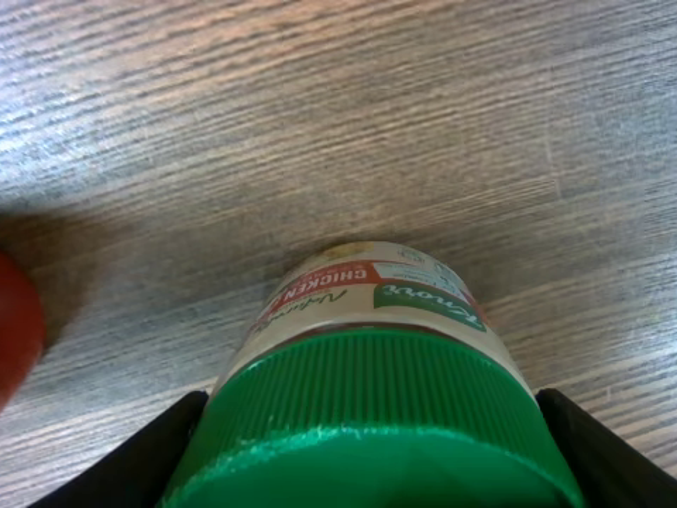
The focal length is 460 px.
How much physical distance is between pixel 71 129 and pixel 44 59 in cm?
1.8

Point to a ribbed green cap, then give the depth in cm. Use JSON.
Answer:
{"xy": [374, 409], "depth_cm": 5.5}

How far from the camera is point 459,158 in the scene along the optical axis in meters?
0.127

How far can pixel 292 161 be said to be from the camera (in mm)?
128

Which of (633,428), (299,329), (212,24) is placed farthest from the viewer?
(633,428)

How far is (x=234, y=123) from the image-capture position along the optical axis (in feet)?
0.413

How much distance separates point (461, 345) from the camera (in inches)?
2.87

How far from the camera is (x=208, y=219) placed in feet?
0.435

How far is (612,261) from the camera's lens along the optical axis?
13.5 centimetres

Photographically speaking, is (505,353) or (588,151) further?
(588,151)

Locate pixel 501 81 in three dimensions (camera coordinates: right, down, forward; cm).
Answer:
(4.4, -4.7, 12.1)

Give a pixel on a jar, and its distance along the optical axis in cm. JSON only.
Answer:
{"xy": [367, 304], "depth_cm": 8.1}

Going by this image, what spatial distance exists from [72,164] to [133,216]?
0.020 m

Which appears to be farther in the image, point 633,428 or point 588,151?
point 633,428

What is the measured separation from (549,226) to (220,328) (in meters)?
0.103

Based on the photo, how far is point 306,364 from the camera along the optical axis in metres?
0.065

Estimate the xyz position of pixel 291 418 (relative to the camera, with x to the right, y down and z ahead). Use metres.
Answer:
(-0.006, 0.020, 0.056)

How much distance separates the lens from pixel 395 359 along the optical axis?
6.5 cm

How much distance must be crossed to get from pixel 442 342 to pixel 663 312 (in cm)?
11.2
